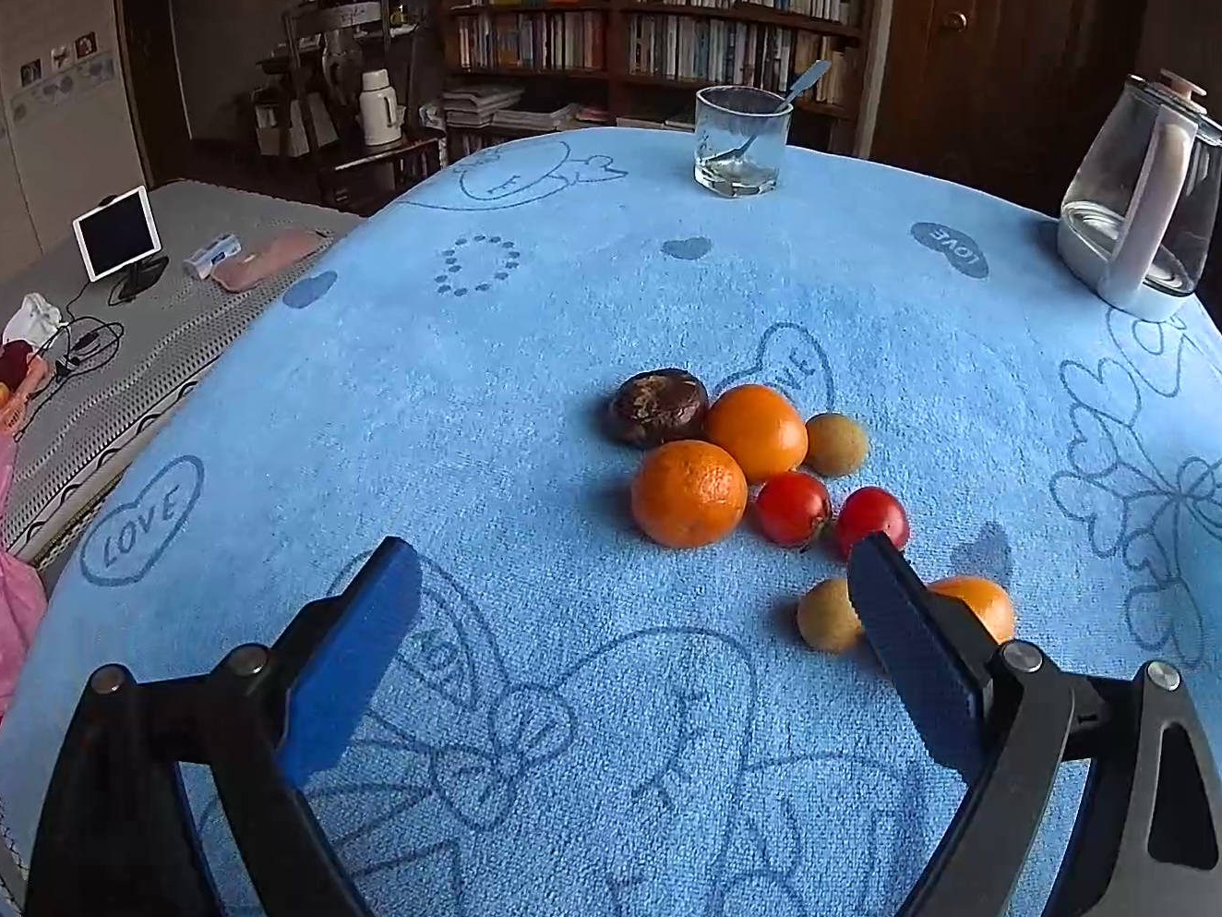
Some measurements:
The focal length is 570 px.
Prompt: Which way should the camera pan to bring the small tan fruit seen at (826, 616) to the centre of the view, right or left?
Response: right

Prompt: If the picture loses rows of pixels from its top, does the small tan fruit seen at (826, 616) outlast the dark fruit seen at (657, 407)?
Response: yes

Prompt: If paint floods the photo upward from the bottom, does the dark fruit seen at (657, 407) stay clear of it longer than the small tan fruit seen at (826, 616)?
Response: yes

